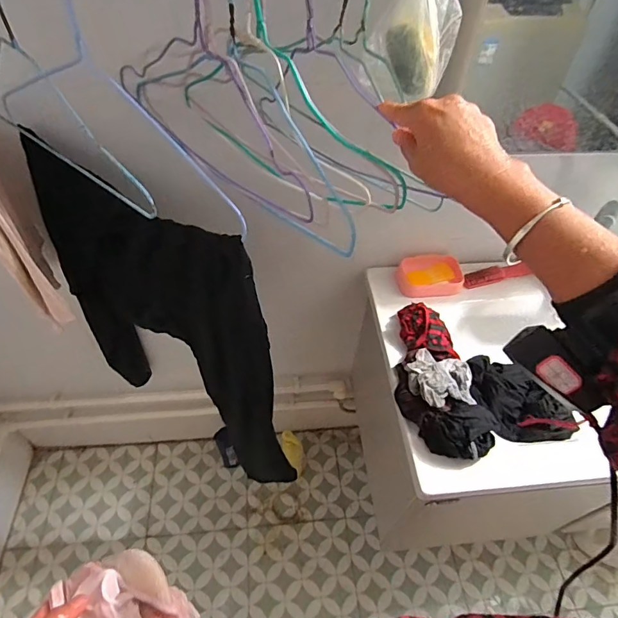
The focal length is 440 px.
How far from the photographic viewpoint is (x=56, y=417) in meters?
1.247

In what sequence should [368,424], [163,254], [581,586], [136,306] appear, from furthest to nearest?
1. [581,586]
2. [368,424]
3. [136,306]
4. [163,254]

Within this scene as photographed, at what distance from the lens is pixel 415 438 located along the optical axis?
68.1 cm

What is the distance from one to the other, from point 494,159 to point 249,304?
35.4cm

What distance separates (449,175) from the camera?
0.347 metres

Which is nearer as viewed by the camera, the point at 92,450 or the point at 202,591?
the point at 202,591

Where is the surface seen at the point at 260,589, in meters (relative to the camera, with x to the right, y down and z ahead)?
(-0.134, 0.778, 1.170)

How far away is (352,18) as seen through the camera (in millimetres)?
474

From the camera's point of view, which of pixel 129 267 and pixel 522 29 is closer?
pixel 129 267

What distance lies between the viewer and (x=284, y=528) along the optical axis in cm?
128.0

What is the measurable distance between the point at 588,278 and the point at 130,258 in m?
0.581

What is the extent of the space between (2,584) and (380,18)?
1.540m

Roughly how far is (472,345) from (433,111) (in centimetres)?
61.3

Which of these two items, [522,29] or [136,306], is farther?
[522,29]

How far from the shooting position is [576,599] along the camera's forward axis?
1.173 m

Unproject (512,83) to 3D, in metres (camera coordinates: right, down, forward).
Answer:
(0.960, -1.058, 2.112)

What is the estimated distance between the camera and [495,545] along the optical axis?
4.099 feet

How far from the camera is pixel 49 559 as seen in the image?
3.892 ft

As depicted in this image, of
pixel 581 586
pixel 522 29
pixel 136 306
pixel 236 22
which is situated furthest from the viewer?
pixel 522 29

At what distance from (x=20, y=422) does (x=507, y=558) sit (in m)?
1.464

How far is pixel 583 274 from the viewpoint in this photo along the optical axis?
0.981 feet

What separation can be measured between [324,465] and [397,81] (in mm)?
1204

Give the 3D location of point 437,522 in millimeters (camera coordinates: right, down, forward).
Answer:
(385, 645, 1279)
